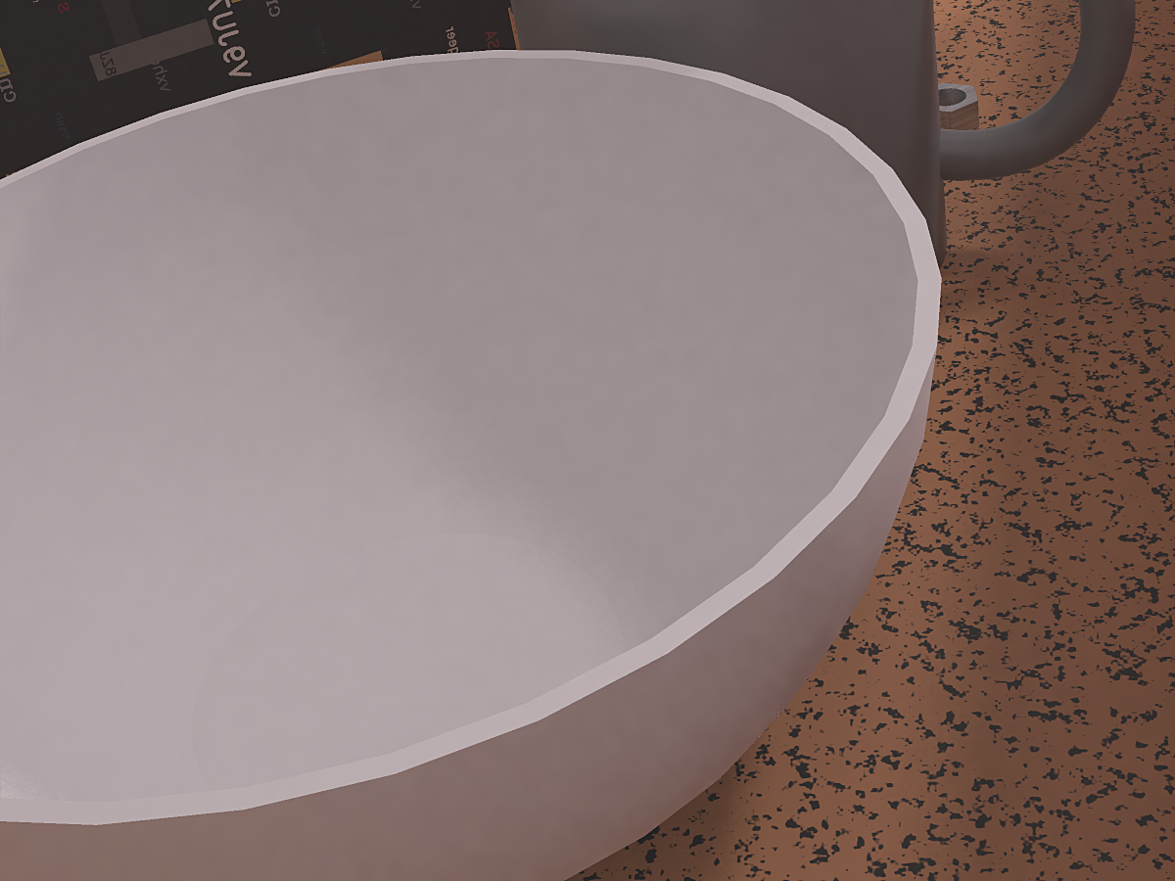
From where this photo was taken, how far away is the bowl @ (x=436, y=462)?
a: 32 cm
b: 18 cm

a

Camera-wise, the spot at (x=429, y=39) or the spot at (x=993, y=840), which is closer?
a: the spot at (x=993, y=840)
b: the spot at (x=429, y=39)

a

Find the distance between the spot at (x=381, y=742) and the camera.
a: 28 cm
b: 68 cm
c: 18 cm
d: 43 cm

a

Are the camera and the spot at (x=278, y=557) separated by more than 44 cm?
a: No
b: Yes

a

What is the Euclidean distance between the spot at (x=44, y=226) and the spot at (x=495, y=120)?
a: 8 cm
b: 16 cm

a

